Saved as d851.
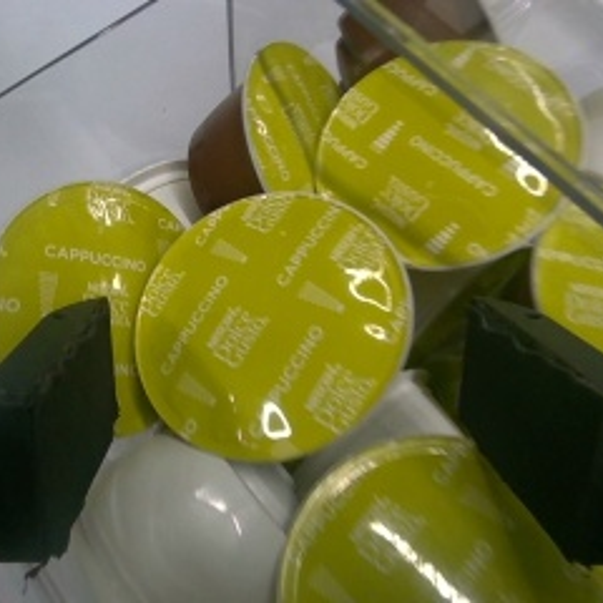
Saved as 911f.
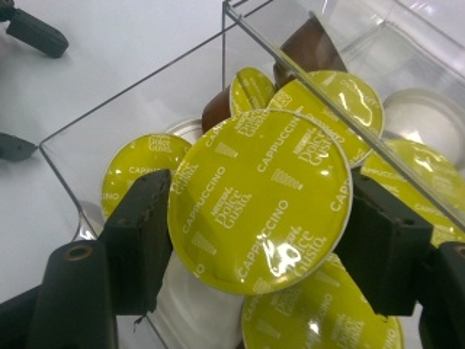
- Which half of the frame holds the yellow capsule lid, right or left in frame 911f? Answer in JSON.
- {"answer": "left"}
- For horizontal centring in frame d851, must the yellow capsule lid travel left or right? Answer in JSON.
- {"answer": "left"}
